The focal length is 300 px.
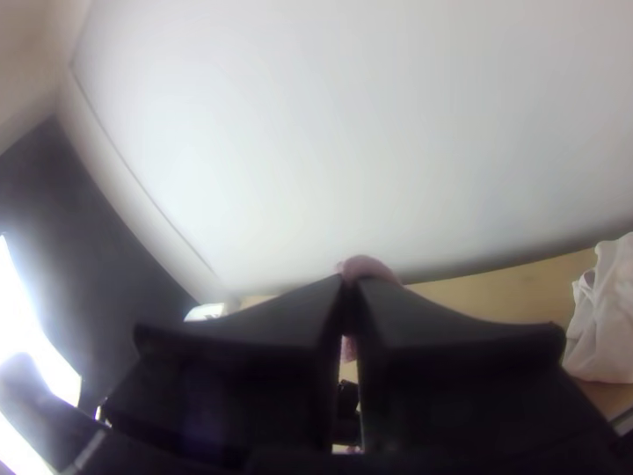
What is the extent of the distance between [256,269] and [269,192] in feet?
1.418

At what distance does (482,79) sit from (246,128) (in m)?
0.552

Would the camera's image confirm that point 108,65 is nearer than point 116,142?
Yes

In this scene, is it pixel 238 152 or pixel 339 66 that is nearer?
pixel 339 66

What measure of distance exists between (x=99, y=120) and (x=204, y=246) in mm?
751

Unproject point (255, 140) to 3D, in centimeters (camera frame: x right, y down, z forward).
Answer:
(-15.8, -24.1, 72.5)

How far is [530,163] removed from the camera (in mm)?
475

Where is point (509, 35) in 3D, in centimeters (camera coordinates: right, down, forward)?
(31.4, -32.9, 33.8)

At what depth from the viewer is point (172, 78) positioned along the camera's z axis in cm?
69.7

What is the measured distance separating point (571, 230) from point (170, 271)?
1961 millimetres

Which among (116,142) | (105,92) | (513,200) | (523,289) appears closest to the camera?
(523,289)

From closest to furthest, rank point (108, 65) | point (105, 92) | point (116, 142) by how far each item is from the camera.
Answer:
point (108, 65) → point (105, 92) → point (116, 142)

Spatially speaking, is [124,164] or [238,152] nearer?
[238,152]

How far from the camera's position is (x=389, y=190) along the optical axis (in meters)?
0.665

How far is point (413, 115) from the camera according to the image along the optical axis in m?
0.520

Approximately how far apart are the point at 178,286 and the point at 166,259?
0.285 m

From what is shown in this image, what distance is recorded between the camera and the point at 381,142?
588 millimetres

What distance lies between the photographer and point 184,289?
72.78 inches

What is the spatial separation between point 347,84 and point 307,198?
1.092ft

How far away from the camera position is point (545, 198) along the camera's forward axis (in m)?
0.506

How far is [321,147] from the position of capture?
66.0cm

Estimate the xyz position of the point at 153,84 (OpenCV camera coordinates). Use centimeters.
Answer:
(-51.7, -44.4, 73.9)

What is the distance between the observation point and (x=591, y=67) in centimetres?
29.4
